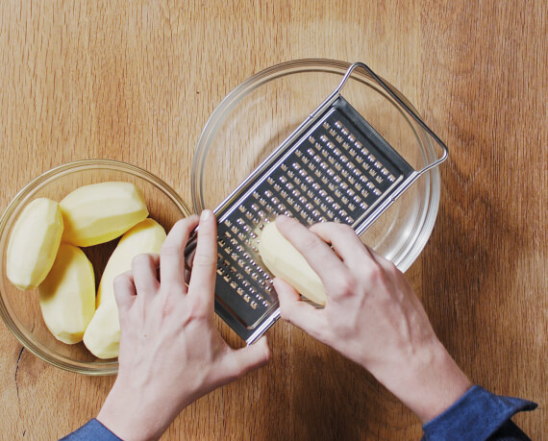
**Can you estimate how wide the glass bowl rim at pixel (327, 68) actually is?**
From the image, the width of the glass bowl rim at pixel (327, 68) is estimated at 9.2 inches.

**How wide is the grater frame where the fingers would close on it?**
For the grater frame, the width is 4.3 inches.

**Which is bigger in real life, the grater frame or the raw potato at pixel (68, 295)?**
Comparing the real dimensions of the grater frame and the raw potato at pixel (68, 295), the bigger is the grater frame.

